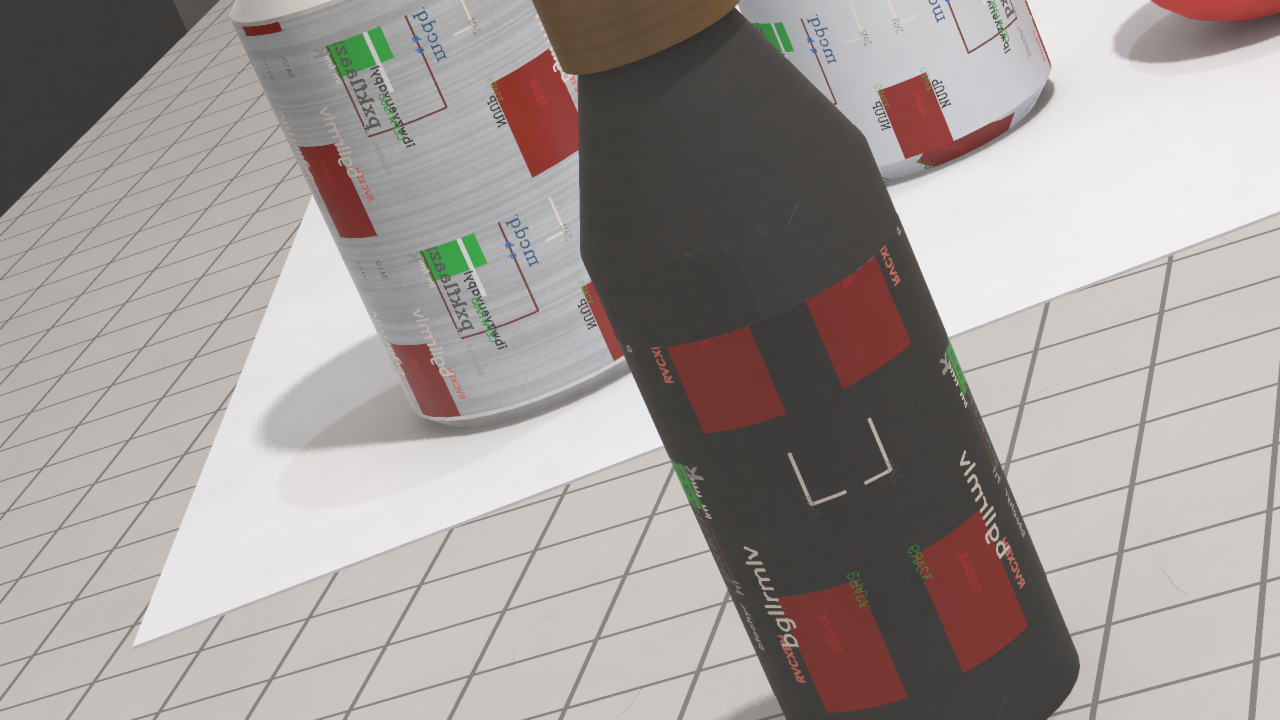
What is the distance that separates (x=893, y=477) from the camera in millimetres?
530

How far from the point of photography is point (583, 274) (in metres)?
0.78

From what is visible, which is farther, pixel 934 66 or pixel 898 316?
pixel 934 66

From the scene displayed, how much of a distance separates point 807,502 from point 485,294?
0.26 m

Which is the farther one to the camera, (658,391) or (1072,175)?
(1072,175)

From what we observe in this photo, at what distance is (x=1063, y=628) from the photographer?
558mm

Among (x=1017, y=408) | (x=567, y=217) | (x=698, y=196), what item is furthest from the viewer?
(x=567, y=217)

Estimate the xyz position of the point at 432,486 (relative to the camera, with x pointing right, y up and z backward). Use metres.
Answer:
(-0.046, -0.028, -0.771)

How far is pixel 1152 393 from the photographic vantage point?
2.145 feet

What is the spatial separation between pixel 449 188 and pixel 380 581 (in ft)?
0.30

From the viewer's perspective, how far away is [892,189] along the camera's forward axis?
0.83 m

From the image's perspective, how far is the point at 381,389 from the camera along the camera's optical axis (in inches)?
33.61

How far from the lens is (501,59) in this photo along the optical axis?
76.3cm

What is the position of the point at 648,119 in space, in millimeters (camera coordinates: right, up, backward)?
(1, 36, -519)

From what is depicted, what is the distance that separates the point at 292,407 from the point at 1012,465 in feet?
0.89

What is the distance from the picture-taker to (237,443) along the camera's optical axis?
2.825 feet

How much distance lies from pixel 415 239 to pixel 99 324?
28.2 cm

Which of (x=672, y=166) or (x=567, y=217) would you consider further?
(x=567, y=217)

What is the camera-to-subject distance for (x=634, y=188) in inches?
20.51

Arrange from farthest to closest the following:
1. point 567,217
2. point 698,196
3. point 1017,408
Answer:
point 567,217 > point 1017,408 > point 698,196

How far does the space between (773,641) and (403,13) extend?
0.25 metres

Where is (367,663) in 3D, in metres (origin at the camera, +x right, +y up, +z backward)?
(-0.054, -0.060, -0.690)

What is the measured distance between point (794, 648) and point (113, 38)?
117.7 cm
